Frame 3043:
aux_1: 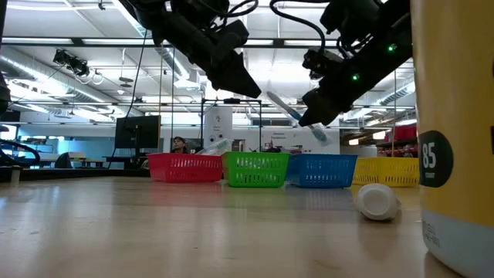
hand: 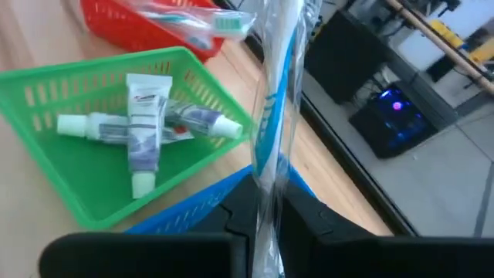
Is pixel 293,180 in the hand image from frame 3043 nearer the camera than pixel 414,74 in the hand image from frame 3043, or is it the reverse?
pixel 293,180 in the hand image from frame 3043
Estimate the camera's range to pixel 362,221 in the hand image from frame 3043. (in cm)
30.9 cm
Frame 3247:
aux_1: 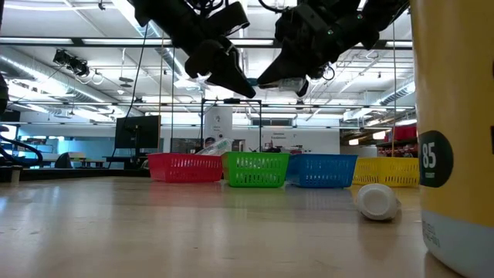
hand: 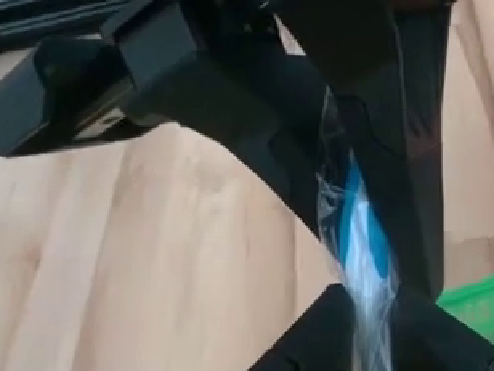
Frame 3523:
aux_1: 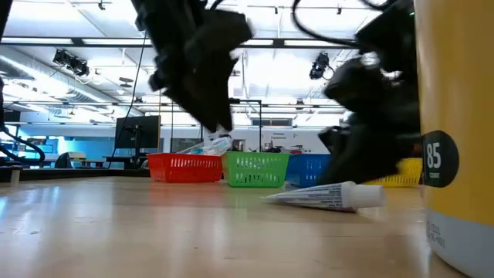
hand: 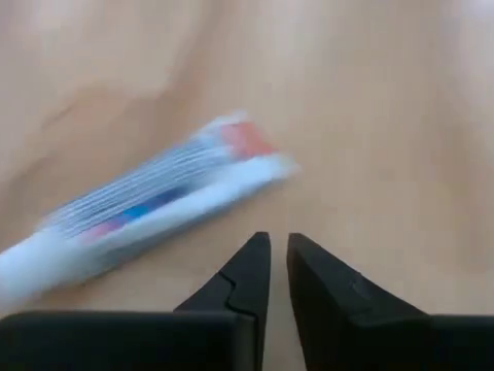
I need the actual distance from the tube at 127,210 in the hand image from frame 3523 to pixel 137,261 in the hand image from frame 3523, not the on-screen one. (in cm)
1.7 cm
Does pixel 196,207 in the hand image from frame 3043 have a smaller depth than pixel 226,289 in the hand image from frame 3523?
no
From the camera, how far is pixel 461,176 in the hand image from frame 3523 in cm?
13.4 cm
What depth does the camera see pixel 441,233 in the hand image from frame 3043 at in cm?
189.1 cm
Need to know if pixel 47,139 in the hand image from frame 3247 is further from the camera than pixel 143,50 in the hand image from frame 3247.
yes
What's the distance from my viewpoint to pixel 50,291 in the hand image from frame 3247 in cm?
36.8 cm
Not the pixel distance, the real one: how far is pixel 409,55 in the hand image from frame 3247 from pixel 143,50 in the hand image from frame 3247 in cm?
6.2 cm
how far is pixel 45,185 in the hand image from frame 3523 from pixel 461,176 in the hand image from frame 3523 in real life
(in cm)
16.0 cm
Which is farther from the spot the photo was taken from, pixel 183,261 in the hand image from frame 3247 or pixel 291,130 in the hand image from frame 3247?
pixel 183,261 in the hand image from frame 3247
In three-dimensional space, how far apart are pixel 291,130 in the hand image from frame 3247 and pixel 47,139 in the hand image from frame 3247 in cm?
7.1 cm
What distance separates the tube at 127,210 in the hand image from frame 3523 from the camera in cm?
10.5 cm
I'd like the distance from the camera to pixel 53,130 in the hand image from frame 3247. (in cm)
15.1 cm
